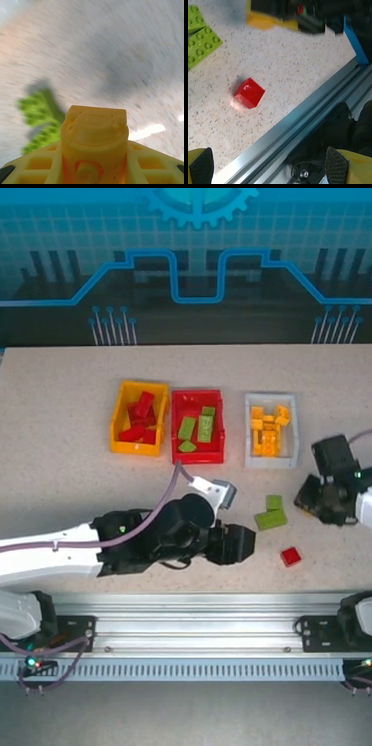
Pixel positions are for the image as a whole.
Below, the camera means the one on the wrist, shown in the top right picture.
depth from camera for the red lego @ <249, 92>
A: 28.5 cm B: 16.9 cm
A
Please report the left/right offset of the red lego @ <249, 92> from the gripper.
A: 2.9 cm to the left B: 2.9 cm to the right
A
